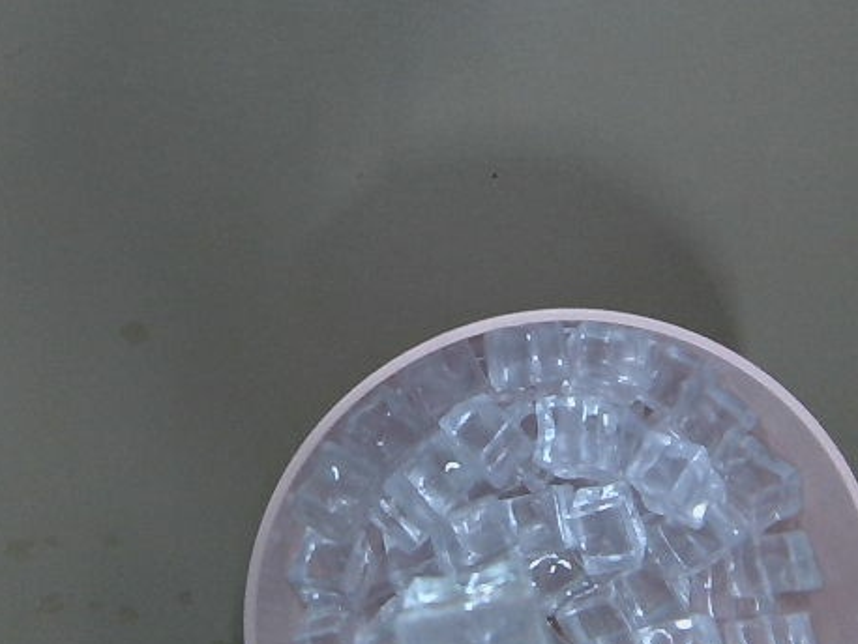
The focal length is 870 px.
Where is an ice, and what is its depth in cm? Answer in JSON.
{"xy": [673, 474], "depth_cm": 28.6}
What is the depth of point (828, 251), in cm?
35.3
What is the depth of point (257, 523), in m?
0.364
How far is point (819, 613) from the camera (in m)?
0.293
